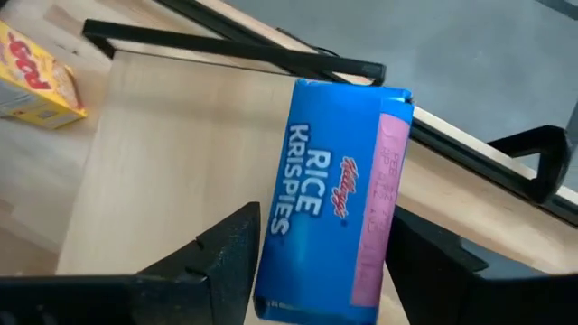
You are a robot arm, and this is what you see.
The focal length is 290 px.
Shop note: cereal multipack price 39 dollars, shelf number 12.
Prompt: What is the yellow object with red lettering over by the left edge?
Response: It looks like a small box or carton with printed packaging.

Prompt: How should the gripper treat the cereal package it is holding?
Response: Squeeze it gently, since a thin package like that could crumple.

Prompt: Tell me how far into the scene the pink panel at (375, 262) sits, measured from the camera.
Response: 8.0cm

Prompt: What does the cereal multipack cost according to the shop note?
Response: 39 dollars

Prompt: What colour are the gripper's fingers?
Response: Black

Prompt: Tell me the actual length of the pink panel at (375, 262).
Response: 5.2cm

